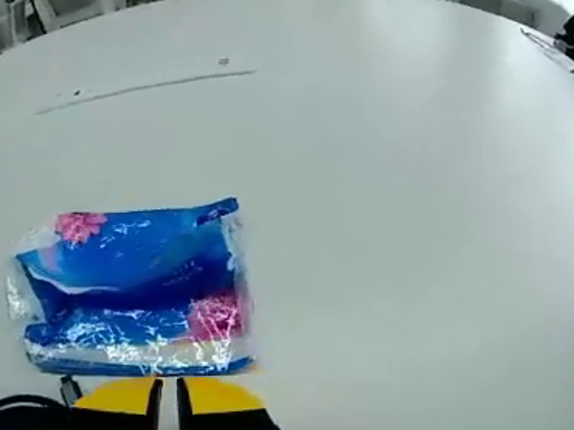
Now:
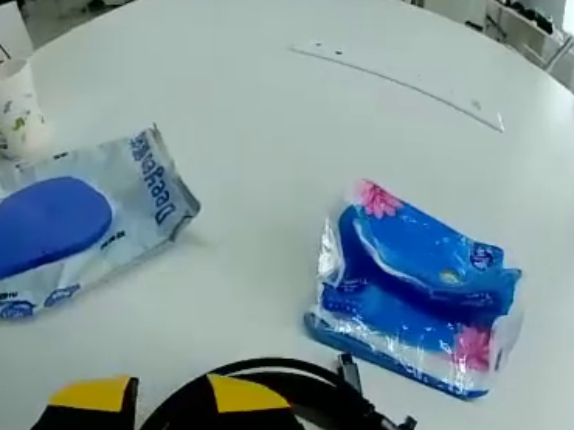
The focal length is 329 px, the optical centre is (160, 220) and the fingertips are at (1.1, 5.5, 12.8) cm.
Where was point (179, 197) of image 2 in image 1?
out of view
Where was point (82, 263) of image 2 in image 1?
out of view
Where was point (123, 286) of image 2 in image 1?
out of view
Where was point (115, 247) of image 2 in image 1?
out of view
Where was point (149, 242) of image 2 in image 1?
out of view
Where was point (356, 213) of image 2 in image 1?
[29, 257]
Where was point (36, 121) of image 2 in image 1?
out of view
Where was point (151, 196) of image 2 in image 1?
out of view
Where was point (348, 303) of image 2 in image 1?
[56, 333]
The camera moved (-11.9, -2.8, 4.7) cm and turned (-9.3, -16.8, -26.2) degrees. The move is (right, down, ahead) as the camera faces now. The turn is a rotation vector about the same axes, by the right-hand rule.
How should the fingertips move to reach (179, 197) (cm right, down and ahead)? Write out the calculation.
Same point in image 1: out of view, so can't triangulate
Depth ~ 19.2 cm
Right of the camera = (x - centre x) * depth / focal length = (179 - 160) * 19.2 / 329 = 1.1 cm
Down from the camera = (y - centre y) * depth / focal length = (197 - 220) * 19.2 / 329 = -1.3 cm
From the fingertips = (right, down, depth) - fingertips = (1.1, -1.3, 19.2) - (1.1, 5.5, 12.8) = (0.0, -6.8, 6.4) cm
Between the fingers? no
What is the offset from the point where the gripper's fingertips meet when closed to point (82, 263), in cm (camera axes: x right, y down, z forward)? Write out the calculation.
Same point in image 1: out of view, so can't triangulate
Depth ~ 19.4 cm
Right of the camera = (x - centre x) * depth / focal length = (82 - 160) * 19.4 / 329 = -4.6 cm
Down from the camera = (y - centre y) * depth / focal length = (263 - 220) * 19.4 / 329 = 2.5 cm
From the fingertips = (right, down, depth) - fingertips = (-4.6, 2.5, 19.4) - (1.1, 5.5, 12.8) = (-5.7, -3.0, 6.6) cm
Between the fingers? no
